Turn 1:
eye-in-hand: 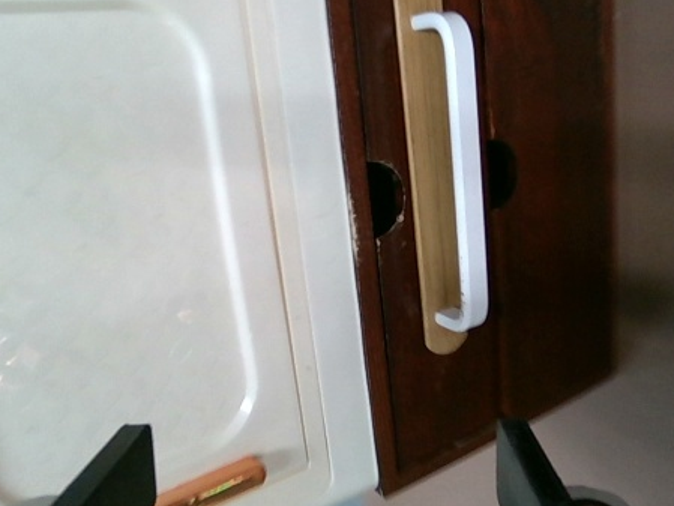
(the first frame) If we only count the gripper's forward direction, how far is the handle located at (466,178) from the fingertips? Approx. 139 mm
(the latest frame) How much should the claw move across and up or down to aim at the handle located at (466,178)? 64 mm to the right and 49 mm up
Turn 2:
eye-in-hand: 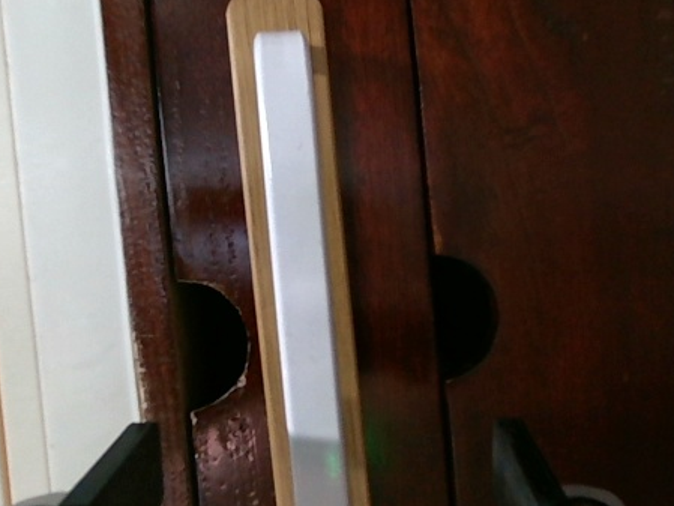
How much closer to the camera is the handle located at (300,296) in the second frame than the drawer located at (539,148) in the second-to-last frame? 207 mm
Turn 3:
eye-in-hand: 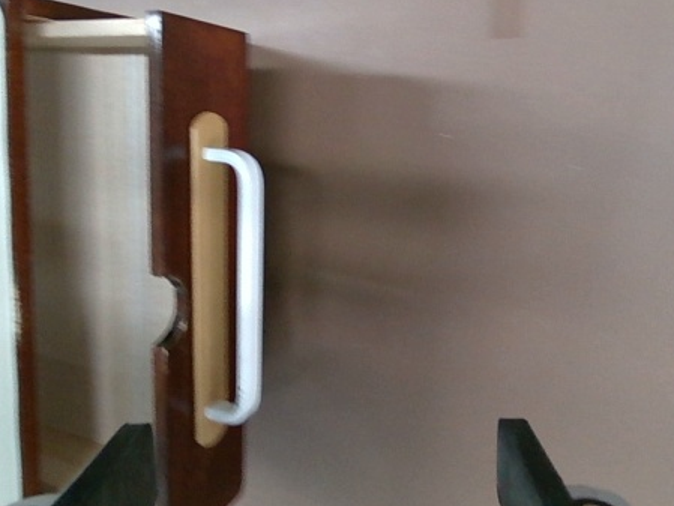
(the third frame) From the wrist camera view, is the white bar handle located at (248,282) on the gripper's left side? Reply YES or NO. YES
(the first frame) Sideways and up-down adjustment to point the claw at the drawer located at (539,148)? 121 mm to the right and 60 mm up
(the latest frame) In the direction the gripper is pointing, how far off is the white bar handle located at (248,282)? Approx. 178 mm
